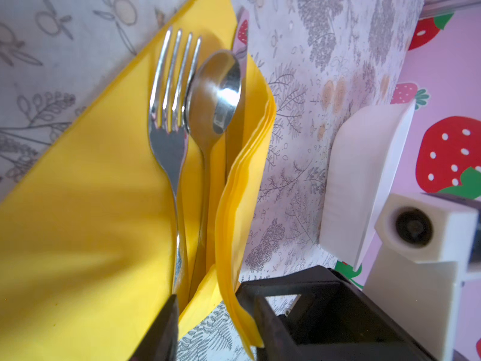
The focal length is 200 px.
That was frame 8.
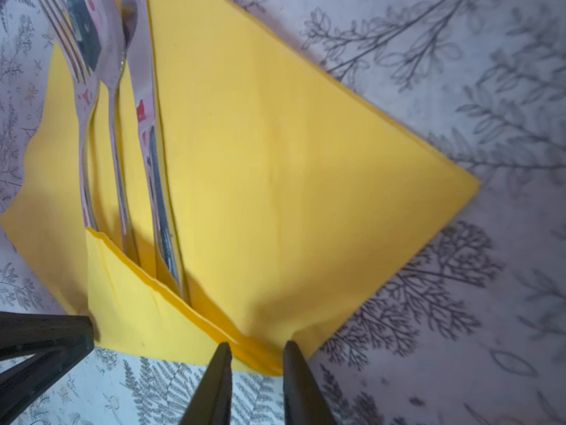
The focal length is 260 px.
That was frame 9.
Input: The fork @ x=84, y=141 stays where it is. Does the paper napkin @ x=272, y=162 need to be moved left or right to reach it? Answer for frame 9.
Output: Left.
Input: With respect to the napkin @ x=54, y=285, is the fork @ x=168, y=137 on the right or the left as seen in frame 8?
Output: Right.
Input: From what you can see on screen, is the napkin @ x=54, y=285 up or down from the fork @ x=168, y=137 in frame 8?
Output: Down.
